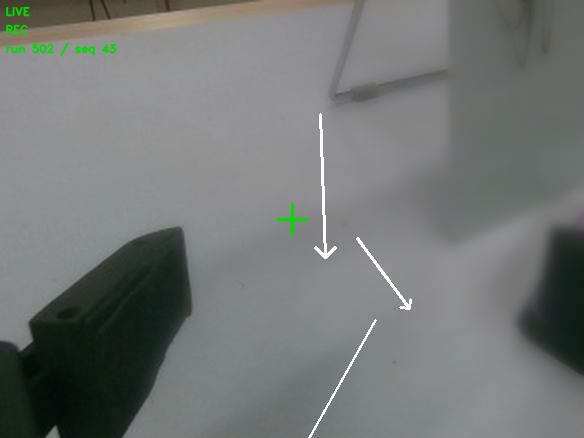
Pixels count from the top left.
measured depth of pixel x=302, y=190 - 21.8 centimetres
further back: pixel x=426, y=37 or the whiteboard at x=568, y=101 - Pixel x=426, y=37
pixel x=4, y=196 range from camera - 21.5 centimetres
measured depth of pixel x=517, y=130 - 18.0 centimetres
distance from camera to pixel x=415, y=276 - 17.7 centimetres
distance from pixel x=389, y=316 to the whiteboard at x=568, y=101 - 14.4 centimetres
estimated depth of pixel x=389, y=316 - 16.3 centimetres
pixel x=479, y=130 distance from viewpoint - 16.9 centimetres
